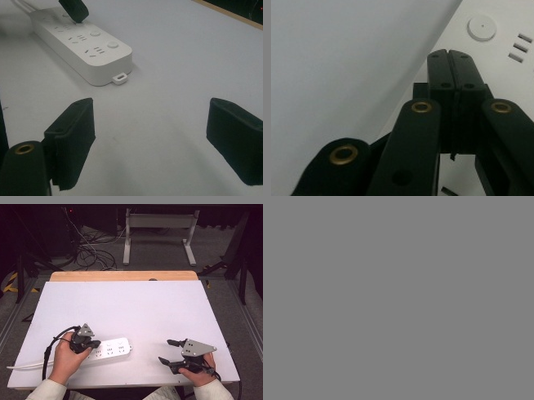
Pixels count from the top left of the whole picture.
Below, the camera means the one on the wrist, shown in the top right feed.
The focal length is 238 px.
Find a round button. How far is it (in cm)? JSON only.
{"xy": [482, 28], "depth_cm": 12.5}
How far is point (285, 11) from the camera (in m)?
0.161
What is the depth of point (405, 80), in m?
0.149
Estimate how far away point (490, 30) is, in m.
0.125
